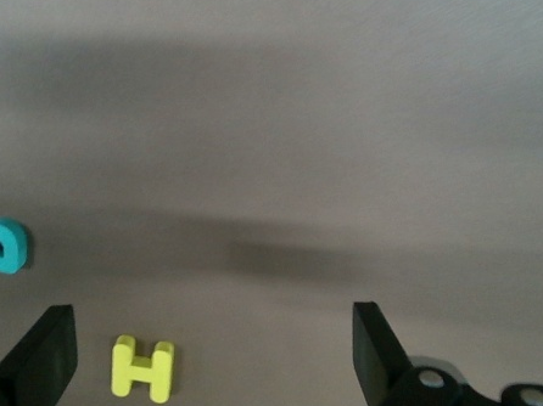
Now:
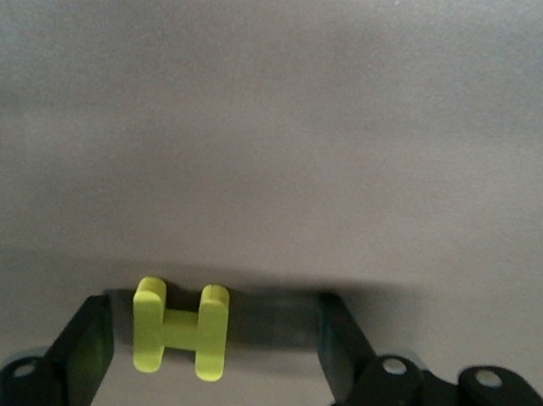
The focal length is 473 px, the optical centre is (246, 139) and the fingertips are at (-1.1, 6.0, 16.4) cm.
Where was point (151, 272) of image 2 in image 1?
[127, 331]
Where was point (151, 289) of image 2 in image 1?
[124, 343]
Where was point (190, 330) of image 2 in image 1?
[147, 369]
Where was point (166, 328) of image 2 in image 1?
[132, 368]
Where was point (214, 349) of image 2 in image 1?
[162, 382]
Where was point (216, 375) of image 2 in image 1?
[163, 398]
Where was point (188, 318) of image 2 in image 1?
[147, 362]
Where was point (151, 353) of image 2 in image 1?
[123, 384]
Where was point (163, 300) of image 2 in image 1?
[132, 350]
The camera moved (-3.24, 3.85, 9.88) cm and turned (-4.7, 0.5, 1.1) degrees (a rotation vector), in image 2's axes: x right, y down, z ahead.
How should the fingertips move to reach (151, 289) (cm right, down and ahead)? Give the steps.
In image 1: (124, 343)
Lens distortion: small
Corrected for the turn = (124, 343) rotated by (4.7, -0.5, -1.1) degrees = (127, 301)
Shift in x = 127 - 151 = -24 px
Pixels from centre = 127 - 246 = -119 px
Depth = (focal length * move right - pixels from centre * move ahead) / shift = (473 * (-3.24) - (-119) * 9.88) / (-24) = (-1532.52 - (-1175.72)) / (-24) = -356.8 / (-24) = 14.9 cm
Right of the camera = (x - centre x) * depth / focal length = (151 - 246) * 14.9 / 473 = -3.0 cm
Down from the camera = (y - centre y) * depth / focal length = (289 - 139) * 14.9 / 473 = 4.7 cm
From the fingertips = (right, down, depth) - fingertips = (-3.0, 4.7, 14.9) - (-1.1, 6.0, 16.4) = (-1.9, -1.3, -1.5) cm
If I closed now, would that point be between the fingertips? maybe
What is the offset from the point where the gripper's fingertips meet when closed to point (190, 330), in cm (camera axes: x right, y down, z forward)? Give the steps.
In image 1: (147, 369)
Lens distortion: small
Corrected for the turn = (147, 369) rotated by (4.7, -0.5, -1.1) degrees = (150, 325)
Shift in x = 150 - 190 = -40 px
Pixels from centre = 150 - 246 = -96 px
Depth = (focal length * move right - pixels from centre * move ahead) / shift = (473 * (-3.24) - (-96) * 9.88) / (-40) = (-1532.52 - (-948.48)) / (-40) = -584.04 / (-40) = 14.6 cm
Right of the camera = (x - centre x) * depth / focal length = (190 - 246) * 14.6 / 473 = -1.7 cm
Down from the camera = (y - centre y) * depth / focal length = (330 - 139) * 14.6 / 473 = 5.9 cm
From the fingertips = (right, down, depth) - fingertips = (-1.7, 5.9, 14.6) - (-1.1, 6.0, 16.4) = (-0.6, -0.1, -1.8) cm
If I closed now, would that point be between the fingertips? yes
